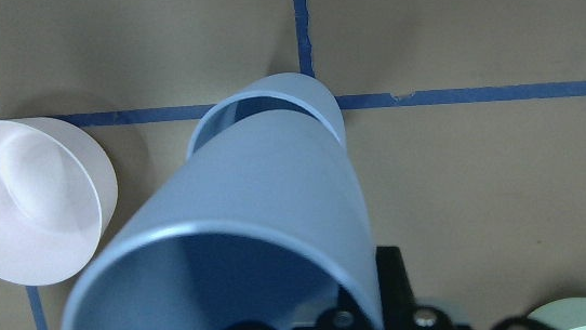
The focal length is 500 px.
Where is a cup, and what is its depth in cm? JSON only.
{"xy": [50, 176], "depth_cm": 37.0}
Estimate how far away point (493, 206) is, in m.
0.348
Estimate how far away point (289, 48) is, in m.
0.334
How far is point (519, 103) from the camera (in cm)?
32.8
